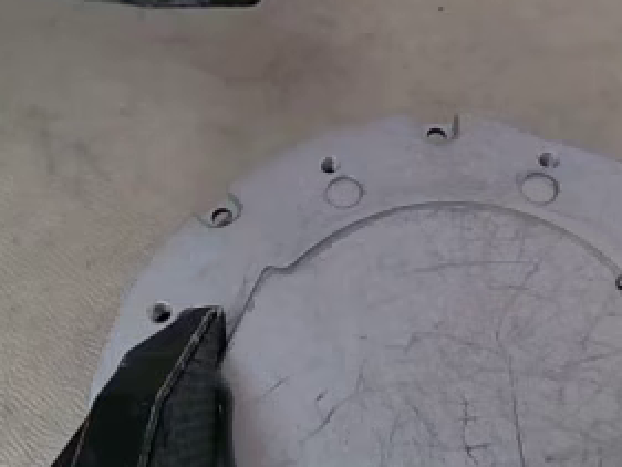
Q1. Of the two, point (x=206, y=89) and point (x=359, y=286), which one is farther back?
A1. point (x=206, y=89)

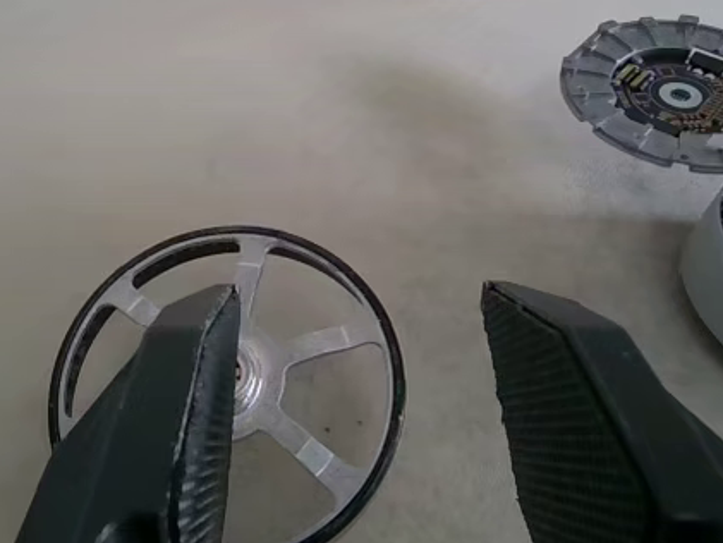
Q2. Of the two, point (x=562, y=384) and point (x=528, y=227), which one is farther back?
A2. point (x=528, y=227)

